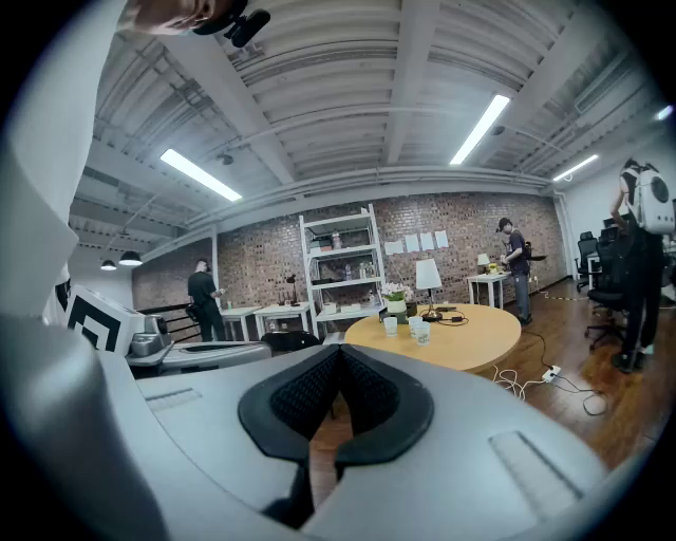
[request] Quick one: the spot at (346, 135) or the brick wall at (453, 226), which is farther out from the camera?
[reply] the brick wall at (453, 226)
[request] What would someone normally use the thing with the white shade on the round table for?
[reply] It is a lamp, normally used to light up the area around it.
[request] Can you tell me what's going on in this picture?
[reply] A fisheye view past a gripper with dark jaws shows a workshop-like room with a brick wall, a round wooden table, white shelves and several people standing around.
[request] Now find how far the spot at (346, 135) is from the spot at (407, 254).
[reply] 200 cm
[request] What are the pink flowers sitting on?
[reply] The round wooden table.
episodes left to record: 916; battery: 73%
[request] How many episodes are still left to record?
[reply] 916 episodes
